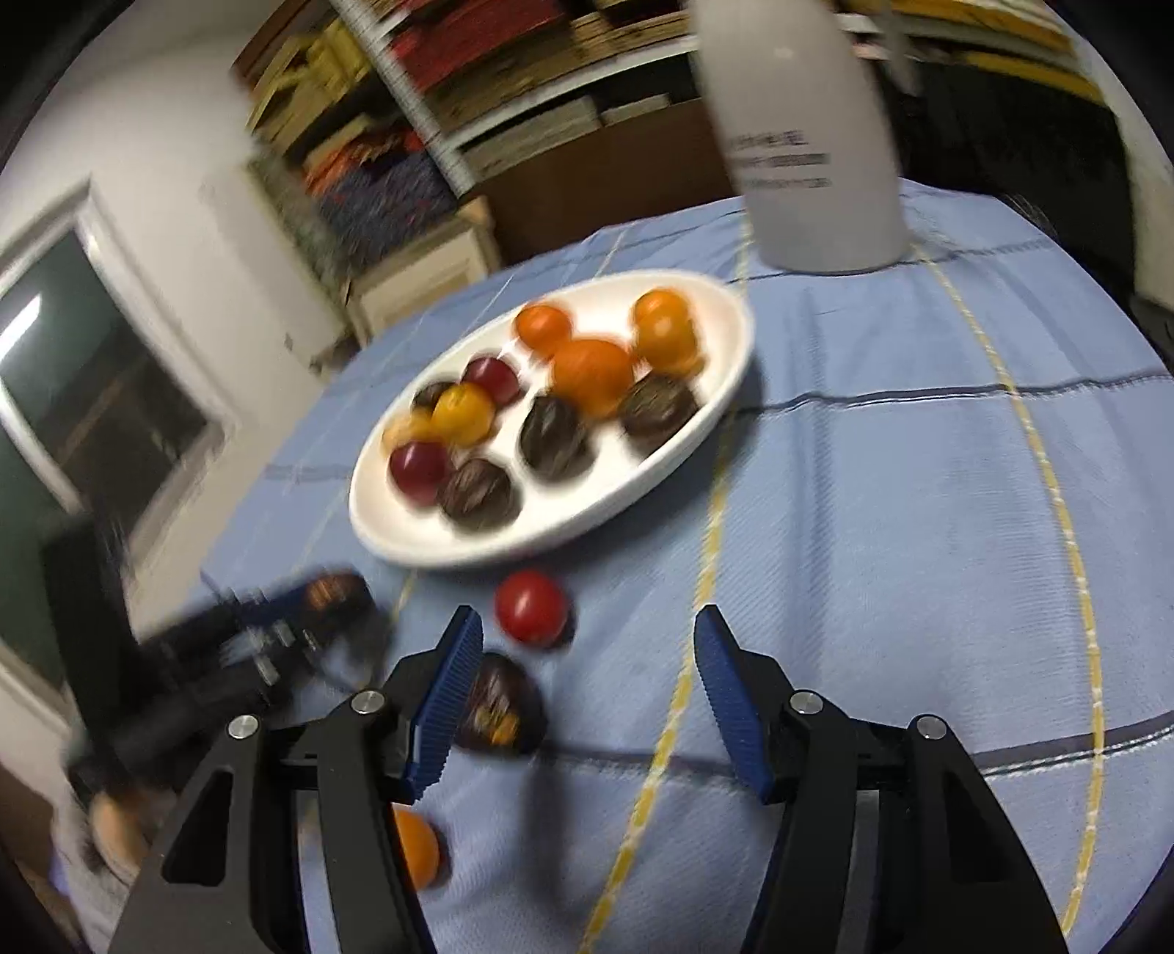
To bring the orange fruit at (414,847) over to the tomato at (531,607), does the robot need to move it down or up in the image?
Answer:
up
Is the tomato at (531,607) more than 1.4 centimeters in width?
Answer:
yes
